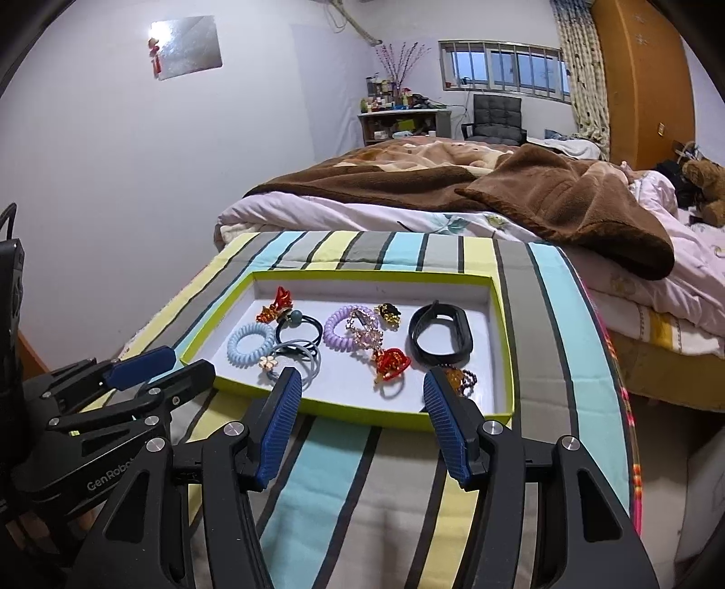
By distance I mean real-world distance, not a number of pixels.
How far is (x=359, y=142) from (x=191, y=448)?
2.61 meters

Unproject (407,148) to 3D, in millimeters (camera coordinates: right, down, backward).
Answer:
(228, -756, -1188)

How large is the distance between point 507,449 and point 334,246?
0.37 m

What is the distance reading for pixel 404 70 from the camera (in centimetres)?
195.3

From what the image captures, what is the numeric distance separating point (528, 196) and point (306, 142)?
1662mm

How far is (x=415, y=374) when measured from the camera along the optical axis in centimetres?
22.0

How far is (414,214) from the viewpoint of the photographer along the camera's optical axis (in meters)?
0.55

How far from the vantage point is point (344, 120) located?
6.430ft

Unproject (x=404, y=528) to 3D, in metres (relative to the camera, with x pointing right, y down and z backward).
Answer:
(0.027, 0.138, -0.129)

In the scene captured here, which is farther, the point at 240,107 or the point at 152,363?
the point at 240,107

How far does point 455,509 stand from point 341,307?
0.21 m

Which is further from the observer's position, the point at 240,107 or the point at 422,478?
the point at 240,107

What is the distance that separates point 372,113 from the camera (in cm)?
206.1

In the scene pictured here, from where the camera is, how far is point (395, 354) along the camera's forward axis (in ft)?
0.74

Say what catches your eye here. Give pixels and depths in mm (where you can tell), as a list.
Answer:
- shallow lime-edged white tray (502, 345): 200 mm
- black band (440, 336)
- purple coil tie (339, 332)
- light blue coil tie (247, 345)
- grey flower tie (295, 361)

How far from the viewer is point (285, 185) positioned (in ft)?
2.39

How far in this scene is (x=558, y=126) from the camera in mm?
1573

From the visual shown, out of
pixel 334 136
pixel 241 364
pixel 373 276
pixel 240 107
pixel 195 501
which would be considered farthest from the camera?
pixel 334 136
